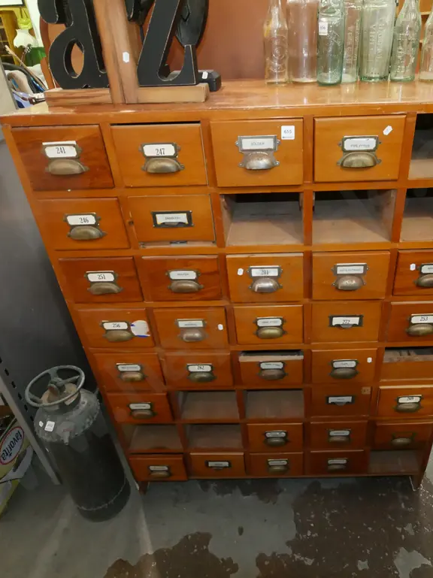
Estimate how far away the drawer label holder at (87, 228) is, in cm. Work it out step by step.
Endpoints: (67, 233), (104, 233)
True span ~ 7.9 cm
Span in the image = 104 - 67 = 37 px
Focal length ~ 400 px
Distance = focal length * true span / span in the image = 400 * 7.9 / 37 = 85.4 cm
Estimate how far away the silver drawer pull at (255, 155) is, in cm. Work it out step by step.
Endpoints: (236, 143), (279, 143)
True span ~ 8.3 cm
Span in the image = 279 - 236 = 43 px
Distance = focal length * true span / span in the image = 400 * 8.3 / 43 = 77.2 cm
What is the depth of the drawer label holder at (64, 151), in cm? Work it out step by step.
Endpoints: (44, 150), (80, 149)
True span ~ 7.0 cm
Span in the image = sqrt((80 - 44)**2 + (150 - 149)**2) = 36 px
Distance = focal length * true span / span in the image = 400 * 7.0 / 36 = 77.8 cm
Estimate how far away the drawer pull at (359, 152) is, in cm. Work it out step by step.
Endpoints: (337, 161), (380, 161)
True span ~ 8.6 cm
Span in the image = 380 - 337 = 43 px
Distance = focal length * true span / span in the image = 400 * 8.6 / 43 = 80.0 cm
